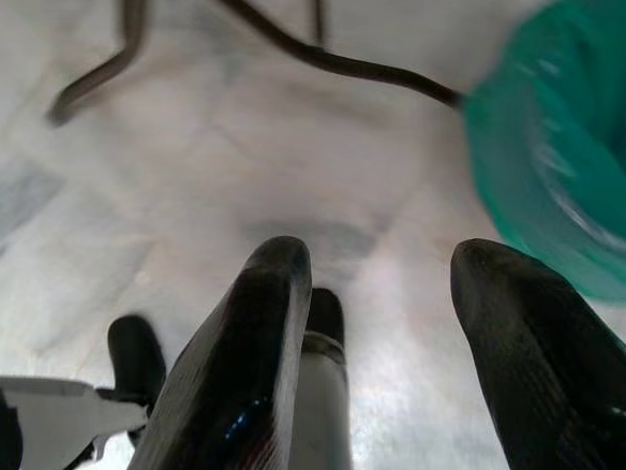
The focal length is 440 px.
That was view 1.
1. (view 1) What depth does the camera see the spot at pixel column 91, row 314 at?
about 65.7 cm
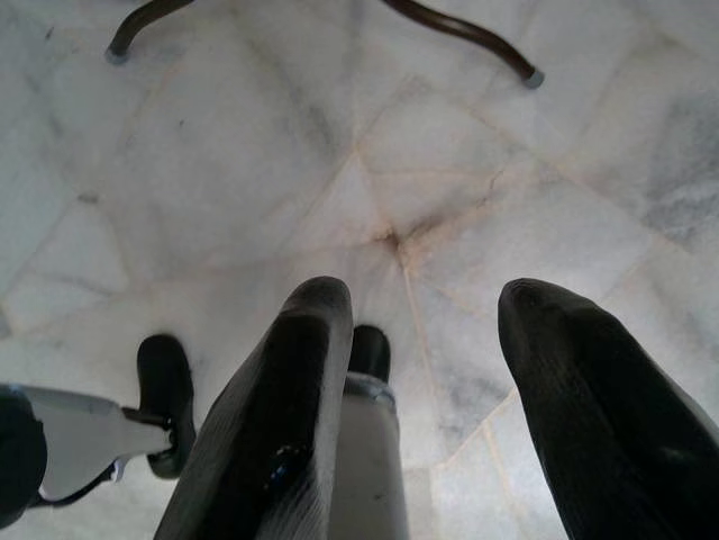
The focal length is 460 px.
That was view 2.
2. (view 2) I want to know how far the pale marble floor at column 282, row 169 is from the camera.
about 67.2 cm
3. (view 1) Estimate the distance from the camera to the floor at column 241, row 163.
about 66.2 cm
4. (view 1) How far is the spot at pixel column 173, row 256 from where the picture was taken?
about 65.5 cm
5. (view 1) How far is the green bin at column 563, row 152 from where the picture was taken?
about 36.1 cm
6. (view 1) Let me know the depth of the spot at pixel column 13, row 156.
about 69.2 cm
